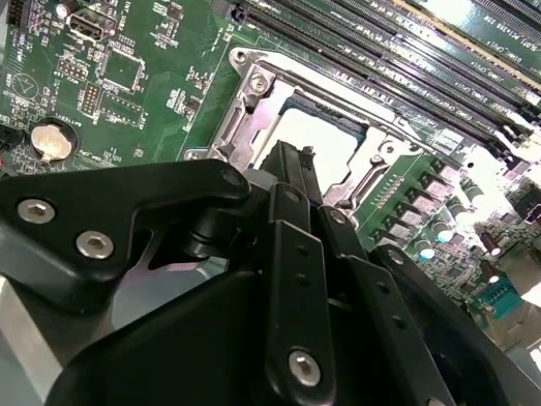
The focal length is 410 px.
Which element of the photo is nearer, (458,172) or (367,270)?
(367,270)

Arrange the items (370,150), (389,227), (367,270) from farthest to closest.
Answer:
(389,227) → (370,150) → (367,270)

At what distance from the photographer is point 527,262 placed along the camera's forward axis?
226 mm

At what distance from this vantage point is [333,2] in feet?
0.531

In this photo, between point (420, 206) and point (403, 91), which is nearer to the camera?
point (403, 91)

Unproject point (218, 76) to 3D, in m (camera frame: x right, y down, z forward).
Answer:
(-0.023, -0.057, 0.183)

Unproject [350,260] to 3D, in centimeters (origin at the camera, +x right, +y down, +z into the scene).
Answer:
(1.9, 1.4, 10.1)

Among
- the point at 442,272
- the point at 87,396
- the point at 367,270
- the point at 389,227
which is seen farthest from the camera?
the point at 442,272

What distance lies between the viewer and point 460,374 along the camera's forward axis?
3.75 inches

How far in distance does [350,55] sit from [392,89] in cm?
2.6

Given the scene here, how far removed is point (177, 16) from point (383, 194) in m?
0.133

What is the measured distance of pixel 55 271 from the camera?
0.213 ft

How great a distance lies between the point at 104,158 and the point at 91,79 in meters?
0.042

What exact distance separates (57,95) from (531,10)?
0.672 ft

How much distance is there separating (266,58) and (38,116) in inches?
4.55

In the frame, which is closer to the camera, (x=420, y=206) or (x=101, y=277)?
(x=101, y=277)

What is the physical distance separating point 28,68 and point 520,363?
0.298 metres

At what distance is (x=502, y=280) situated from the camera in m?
0.250

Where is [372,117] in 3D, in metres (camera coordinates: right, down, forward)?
(0.048, -0.040, 0.191)

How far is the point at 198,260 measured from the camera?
0.108m

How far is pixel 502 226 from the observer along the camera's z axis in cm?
23.0

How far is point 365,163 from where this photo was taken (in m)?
0.200

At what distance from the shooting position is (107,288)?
0.069 m
